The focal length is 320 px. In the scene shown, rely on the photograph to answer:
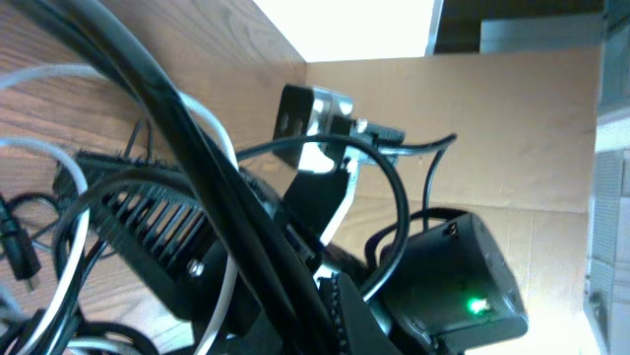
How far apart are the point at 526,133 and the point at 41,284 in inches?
38.78

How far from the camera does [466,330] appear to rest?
6.66 inches

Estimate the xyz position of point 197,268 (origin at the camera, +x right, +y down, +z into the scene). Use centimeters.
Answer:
(-5.3, 4.0, 14.0)

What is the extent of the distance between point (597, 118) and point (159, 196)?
99.4 centimetres

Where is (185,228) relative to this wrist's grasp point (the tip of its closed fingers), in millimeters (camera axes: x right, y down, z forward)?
(-57, -11, 46)

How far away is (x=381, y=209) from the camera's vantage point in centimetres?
95.0

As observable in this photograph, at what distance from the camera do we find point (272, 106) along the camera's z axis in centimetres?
79.1

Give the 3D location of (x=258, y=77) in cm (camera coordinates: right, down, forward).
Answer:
(-13.1, -22.3, 71.0)

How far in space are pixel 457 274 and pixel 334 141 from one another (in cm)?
8.9

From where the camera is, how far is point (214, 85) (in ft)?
1.811

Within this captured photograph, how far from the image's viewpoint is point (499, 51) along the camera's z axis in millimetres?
847

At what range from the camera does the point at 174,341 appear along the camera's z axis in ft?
1.629

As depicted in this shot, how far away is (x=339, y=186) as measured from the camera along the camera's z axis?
0.170 meters

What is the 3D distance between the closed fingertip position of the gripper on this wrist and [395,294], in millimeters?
94

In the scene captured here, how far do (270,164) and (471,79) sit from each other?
589 millimetres

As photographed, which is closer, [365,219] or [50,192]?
[50,192]

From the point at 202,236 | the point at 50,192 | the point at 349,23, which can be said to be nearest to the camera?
the point at 202,236

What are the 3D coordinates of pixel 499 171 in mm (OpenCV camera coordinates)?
(486, -18, 848)

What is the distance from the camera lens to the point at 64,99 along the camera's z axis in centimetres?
31.2

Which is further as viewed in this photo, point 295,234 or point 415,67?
point 415,67

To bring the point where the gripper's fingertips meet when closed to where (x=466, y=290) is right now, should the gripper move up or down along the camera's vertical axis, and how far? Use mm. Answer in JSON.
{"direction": "down", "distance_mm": 21}

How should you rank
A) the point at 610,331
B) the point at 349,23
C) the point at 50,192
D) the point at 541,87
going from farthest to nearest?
the point at 610,331
the point at 541,87
the point at 349,23
the point at 50,192

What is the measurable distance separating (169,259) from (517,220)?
0.922 meters

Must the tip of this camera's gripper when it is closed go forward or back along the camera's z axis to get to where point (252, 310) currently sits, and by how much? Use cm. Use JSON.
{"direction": "forward", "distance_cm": 4.1}

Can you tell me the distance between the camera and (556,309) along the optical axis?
81.8cm

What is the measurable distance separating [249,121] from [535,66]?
739 mm

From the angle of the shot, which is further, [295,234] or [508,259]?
[508,259]
